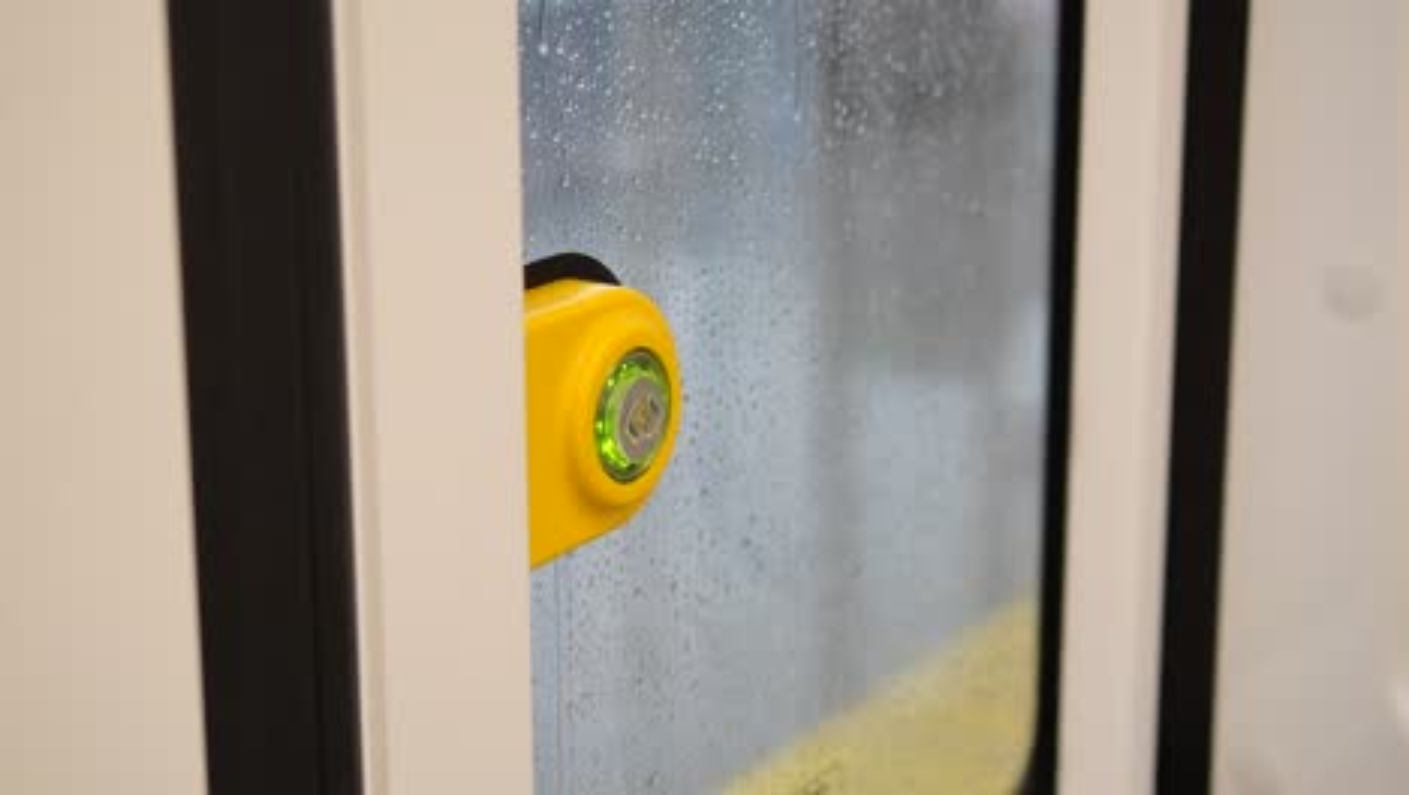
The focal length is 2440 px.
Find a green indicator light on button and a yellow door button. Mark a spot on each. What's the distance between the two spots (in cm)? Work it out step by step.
Green indicator light on button: at (633, 417), depth ≈ 79.7 cm
Yellow door button: at (594, 408), depth ≈ 76.8 cm
Difference across the image ≈ 1.2 cm
Depth difference = 79.7 - 76.8 = 2.9 cm
Total distance = √(difference across the image² + depth difference²) = √(1.2² + 2.9²) = 3.1 cm
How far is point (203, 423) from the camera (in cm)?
63.6
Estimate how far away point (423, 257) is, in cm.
67.9
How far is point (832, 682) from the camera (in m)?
1.027
